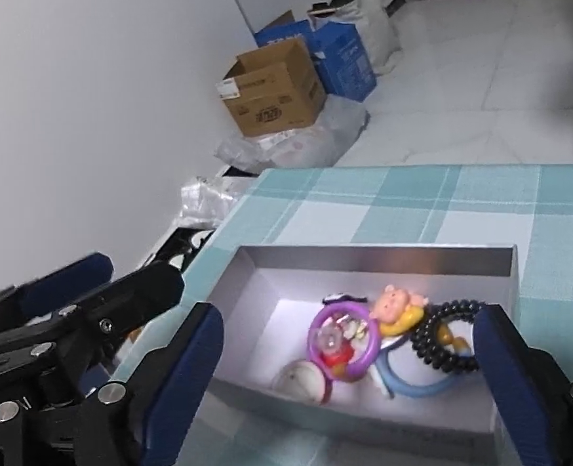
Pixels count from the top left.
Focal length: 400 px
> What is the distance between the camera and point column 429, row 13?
1880 millimetres
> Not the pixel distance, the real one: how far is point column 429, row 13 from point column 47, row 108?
1935 millimetres
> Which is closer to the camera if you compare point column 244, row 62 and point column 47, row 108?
point column 47, row 108
